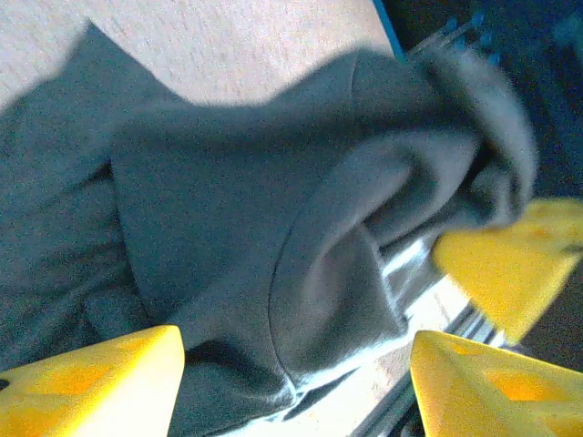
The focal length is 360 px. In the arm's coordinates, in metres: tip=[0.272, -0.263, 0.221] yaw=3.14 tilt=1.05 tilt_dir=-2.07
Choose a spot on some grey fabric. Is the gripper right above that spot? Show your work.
Grey fabric: at (377, 157)
Spot straight below the gripper: (109, 356)
Gap right in the picture ≈ 0.021 m
Gap up in the picture ≈ 0.059 m
Picture right, in the arm's axes = (cos(yaw), sin(yaw)) = (cos(3.14), sin(3.14)) = (-1.000, 0.002)
Picture up, in the arm's axes = (-sin(yaw), cos(yaw)) = (-0.002, -1.000)
Move = gap right * picture right + gap up * picture up = 0.021 * (-1.000, 0.002) + 0.059 * (-0.002, -1.000) = (-0.021, -0.059) m
Goal = tip + move = (0.272, -0.263) + (-0.021, -0.059) = (0.251, -0.322) m
Length of the move = sqrt((-0.021)^2 + (-0.059)^2) = 0.063 m
Lined up (within 0.02 m)? 0.063 >= 0.02, so no
